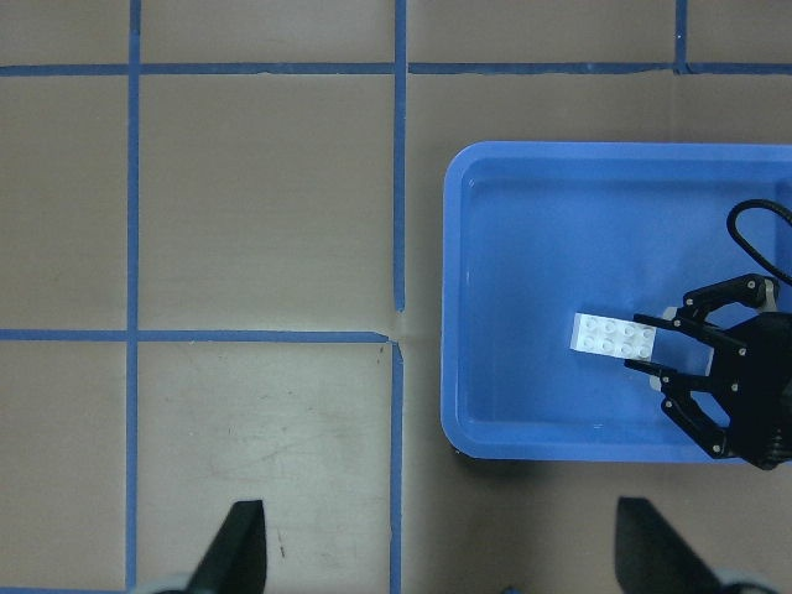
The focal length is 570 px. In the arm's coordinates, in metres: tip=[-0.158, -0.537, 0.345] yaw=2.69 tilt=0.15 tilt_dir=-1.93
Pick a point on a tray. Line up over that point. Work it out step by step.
Tray: at (520, 248)
Going straight down, the gripper lands at: (423, 377)
Offset right in the picture ~ 0.089 m
Offset up in the picture ~ 0.113 m
Picture right, in the arm's axes = (cos(yaw), sin(yaw)) = (cos(2.69), sin(2.69)) = (-0.900, 0.436)
Picture up, in the arm's axes = (-sin(yaw), cos(yaw)) = (-0.436, -0.900)
Move = offset right * picture right + offset up * picture up = 0.089 * (-0.900, 0.436) + 0.113 * (-0.436, -0.900) = (-0.129, -0.063) m
New position = tip + move = (-0.158, -0.537) + (-0.129, -0.063) = (-0.287, -0.600) m
Length of the move = sqrt((-0.129)**2 + (-0.063)**2) = 0.144 m
Lined up to begin with (within 0.02 m)? 0.144 >= 0.02, so no
